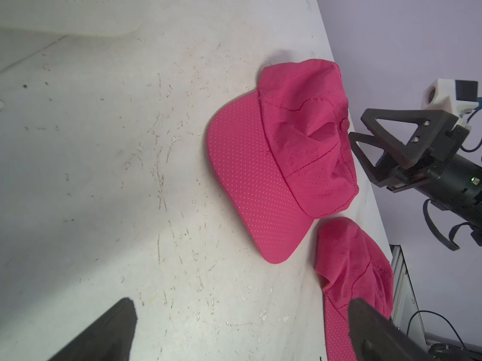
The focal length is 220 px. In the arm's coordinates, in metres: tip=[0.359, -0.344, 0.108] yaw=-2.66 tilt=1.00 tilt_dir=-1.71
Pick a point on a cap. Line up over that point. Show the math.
Cap: pixel (277, 141)
Going straight down, the gripper lands at: (164, 288)
Error right in the image ≈ 0.101 m
Error up in the image ≈ 0.135 m
Image right, in the arm's axes = (cos(yaw), sin(yaw)) = (cos(-2.66), sin(-2.66)) = (-0.886, -0.463)
Image up, in the arm's axes = (-sin(yaw), cos(yaw)) = (0.463, -0.886)
Move = error right × image right + error up × image up = 0.101 × (-0.886, -0.463) + 0.135 × (0.463, -0.886) = (-0.027, -0.166) m
Goal = tip + move = (0.359, -0.344) + (-0.027, -0.166) = (0.332, -0.510) m
Distance to move = √((-0.027)² + (-0.166)²) = 0.168 m
Already lined up (within 0.02 m)? 0.168 ≥ 0.02, so no
